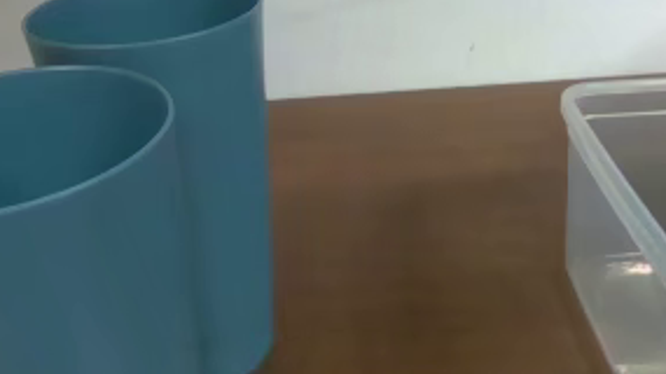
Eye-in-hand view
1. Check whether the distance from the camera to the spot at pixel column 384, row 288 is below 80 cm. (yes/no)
yes
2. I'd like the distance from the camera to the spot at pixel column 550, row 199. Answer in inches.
~18.5 in
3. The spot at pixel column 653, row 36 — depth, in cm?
~63.1 cm
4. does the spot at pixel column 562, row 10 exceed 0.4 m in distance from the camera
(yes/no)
yes
